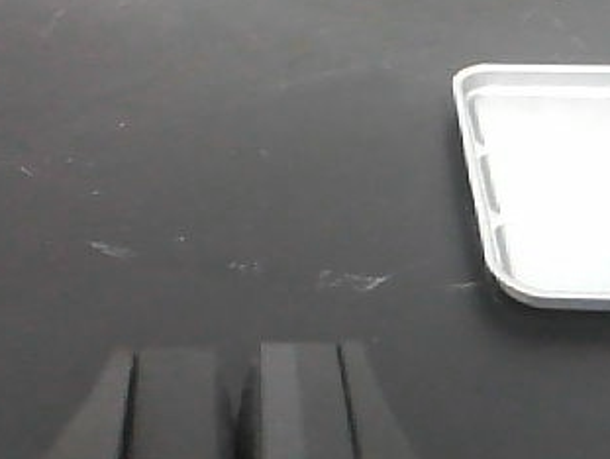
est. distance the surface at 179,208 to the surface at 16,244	58 millimeters
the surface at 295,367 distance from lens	105 millimeters
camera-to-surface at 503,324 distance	306 millimeters
